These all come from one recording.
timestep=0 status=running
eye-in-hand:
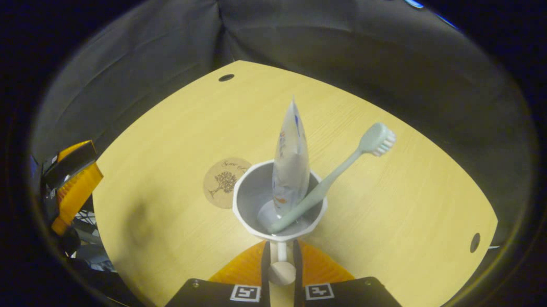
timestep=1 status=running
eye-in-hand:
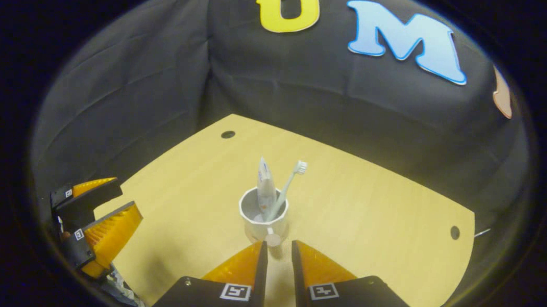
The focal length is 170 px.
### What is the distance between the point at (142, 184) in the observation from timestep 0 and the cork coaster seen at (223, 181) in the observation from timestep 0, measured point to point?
About 22.0 cm, straight-line.

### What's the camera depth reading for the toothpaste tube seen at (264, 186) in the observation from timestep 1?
Depth: 23.2 cm.

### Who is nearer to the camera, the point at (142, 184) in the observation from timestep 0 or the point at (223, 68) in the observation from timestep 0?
The point at (142, 184) in the observation from timestep 0.

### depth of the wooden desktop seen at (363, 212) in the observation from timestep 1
About 32.4 cm from the camera.

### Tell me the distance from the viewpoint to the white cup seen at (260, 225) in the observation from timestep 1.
Its depth is about 22.6 cm.

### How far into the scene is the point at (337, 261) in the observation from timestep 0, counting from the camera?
Looks like 16.7 cm.

